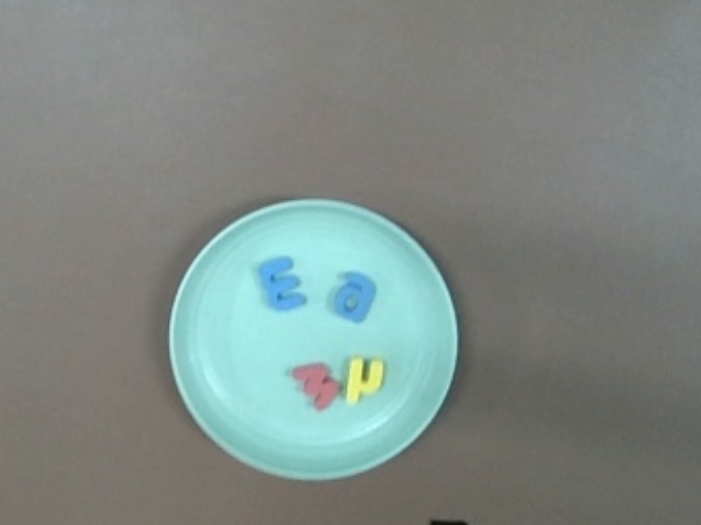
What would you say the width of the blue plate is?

Roughly 0.200 m.

